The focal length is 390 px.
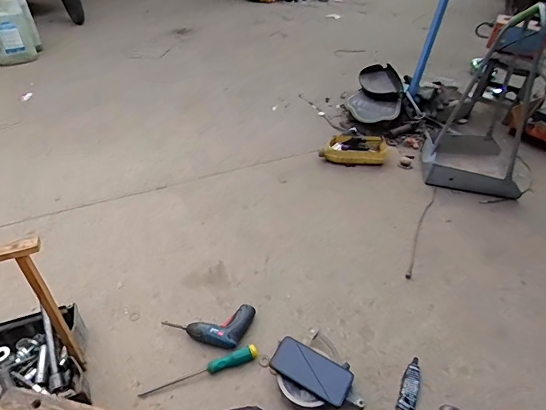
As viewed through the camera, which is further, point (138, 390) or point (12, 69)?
point (12, 69)

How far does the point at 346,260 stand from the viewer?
41.83 inches

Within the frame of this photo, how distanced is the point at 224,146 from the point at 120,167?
15.56 inches

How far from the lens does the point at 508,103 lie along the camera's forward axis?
1.386 metres

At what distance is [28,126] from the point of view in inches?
62.06

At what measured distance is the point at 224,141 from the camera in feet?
5.017

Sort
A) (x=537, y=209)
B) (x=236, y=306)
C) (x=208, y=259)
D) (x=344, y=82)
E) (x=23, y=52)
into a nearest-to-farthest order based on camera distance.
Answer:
(x=236, y=306) < (x=208, y=259) < (x=537, y=209) < (x=344, y=82) < (x=23, y=52)

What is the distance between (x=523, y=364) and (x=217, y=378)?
2.108 ft

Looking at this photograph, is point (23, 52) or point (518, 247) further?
point (23, 52)

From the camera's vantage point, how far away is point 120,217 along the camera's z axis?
120.7 cm

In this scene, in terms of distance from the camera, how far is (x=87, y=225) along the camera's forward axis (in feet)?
3.857

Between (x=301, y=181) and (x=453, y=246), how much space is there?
0.520 m

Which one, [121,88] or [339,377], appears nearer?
[339,377]

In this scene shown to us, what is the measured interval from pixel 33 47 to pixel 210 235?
5.755ft

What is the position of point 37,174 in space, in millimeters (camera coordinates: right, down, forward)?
(-841, -109, 1374)

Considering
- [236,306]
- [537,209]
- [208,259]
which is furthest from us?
[537,209]

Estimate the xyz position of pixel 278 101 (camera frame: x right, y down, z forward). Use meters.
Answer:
(0.025, -0.471, 1.766)

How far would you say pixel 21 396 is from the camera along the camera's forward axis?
0.530m

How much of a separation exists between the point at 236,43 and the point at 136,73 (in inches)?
22.45

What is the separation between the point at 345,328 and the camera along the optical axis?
2.999 feet

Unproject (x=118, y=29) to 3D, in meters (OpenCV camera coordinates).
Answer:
(-1.007, -1.140, 2.503)

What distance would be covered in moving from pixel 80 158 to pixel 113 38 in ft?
3.996

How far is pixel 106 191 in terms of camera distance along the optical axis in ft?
4.332
